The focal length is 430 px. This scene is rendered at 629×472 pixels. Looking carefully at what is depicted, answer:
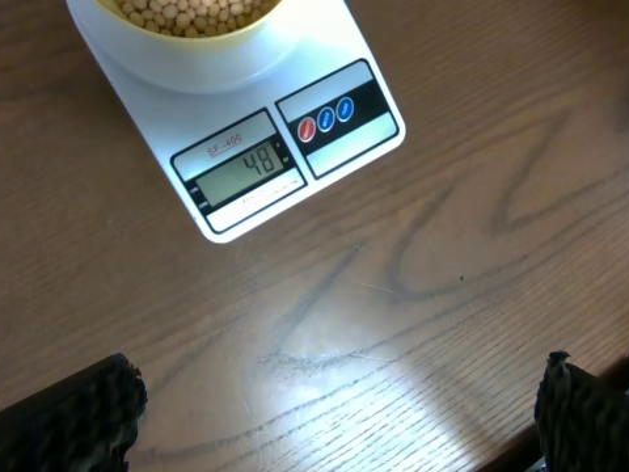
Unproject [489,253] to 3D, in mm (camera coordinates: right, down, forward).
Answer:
(133, 13, 314)

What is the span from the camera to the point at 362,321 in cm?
30.3

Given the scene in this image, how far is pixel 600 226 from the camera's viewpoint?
1.068ft

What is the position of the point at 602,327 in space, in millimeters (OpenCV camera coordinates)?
(234, 74, 327)

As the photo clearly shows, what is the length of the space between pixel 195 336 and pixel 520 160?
0.269 m

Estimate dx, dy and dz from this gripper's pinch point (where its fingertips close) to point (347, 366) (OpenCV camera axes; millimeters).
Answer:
(18, 59, 208)

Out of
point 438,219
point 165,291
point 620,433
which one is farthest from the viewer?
point 438,219

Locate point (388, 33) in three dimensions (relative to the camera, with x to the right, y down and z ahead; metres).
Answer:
(0.053, -0.145, 0.301)

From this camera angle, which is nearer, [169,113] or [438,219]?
[169,113]

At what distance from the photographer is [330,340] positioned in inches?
11.83

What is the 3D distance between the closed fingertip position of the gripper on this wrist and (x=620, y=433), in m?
0.054

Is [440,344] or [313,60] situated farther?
[440,344]

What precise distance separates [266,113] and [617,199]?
0.939ft

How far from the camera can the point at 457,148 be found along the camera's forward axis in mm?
309

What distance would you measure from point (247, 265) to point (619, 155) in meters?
0.307

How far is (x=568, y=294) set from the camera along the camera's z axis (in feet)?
1.060

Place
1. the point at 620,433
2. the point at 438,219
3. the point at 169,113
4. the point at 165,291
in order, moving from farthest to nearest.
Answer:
the point at 438,219 > the point at 165,291 > the point at 169,113 > the point at 620,433

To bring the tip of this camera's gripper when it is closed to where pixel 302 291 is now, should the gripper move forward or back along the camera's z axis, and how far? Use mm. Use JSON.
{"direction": "forward", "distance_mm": 202}

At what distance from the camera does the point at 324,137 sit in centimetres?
27.8

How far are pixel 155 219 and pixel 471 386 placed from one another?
0.841ft

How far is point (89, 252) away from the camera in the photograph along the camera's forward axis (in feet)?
0.917

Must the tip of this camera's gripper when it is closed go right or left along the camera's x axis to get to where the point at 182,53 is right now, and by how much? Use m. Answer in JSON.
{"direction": "left", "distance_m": 0.073}

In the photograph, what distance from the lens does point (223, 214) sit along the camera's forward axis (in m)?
0.273

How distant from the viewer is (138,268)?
28.3cm

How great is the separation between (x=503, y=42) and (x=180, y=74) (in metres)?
0.236

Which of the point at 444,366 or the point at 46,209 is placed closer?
the point at 46,209

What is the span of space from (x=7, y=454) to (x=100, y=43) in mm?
234
